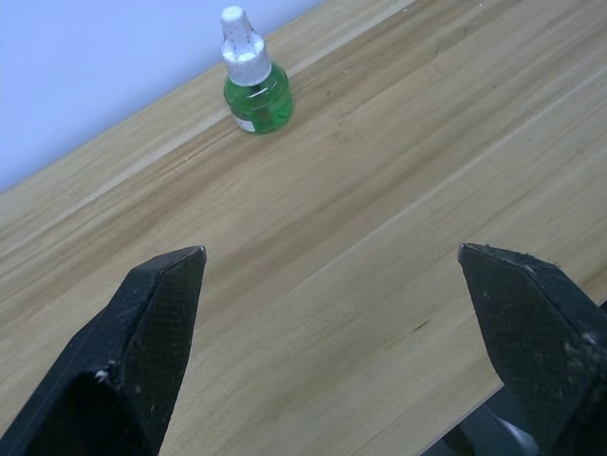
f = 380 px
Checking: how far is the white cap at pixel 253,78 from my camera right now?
I'd estimate 0.236 metres.
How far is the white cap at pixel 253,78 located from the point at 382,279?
0.149 metres
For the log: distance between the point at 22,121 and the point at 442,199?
approx 0.290 metres
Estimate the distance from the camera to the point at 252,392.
0.208 metres or so.
